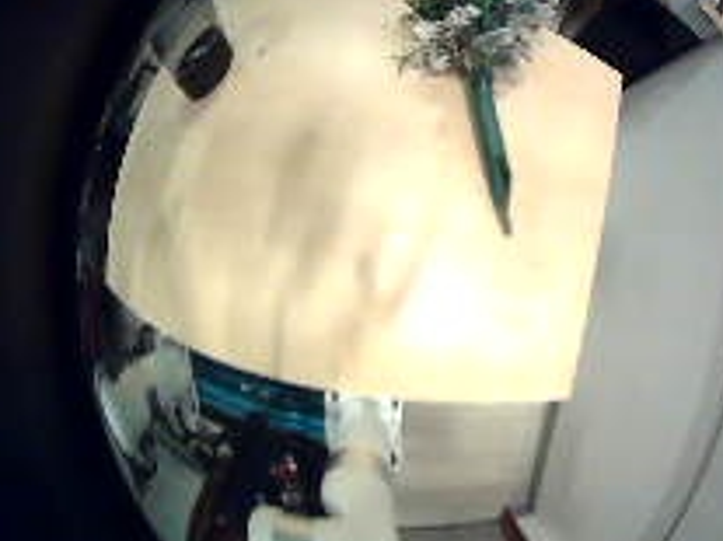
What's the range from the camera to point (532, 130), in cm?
I'd say 35.6 cm.

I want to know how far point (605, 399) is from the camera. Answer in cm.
I'd say 60.7 cm.

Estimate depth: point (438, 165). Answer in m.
Around 0.390 m.

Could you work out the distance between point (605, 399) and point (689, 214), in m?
Roughly 0.773 m in a straight line.

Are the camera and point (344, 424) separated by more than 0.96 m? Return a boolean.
false

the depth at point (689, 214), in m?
Looks like 0.327 m.

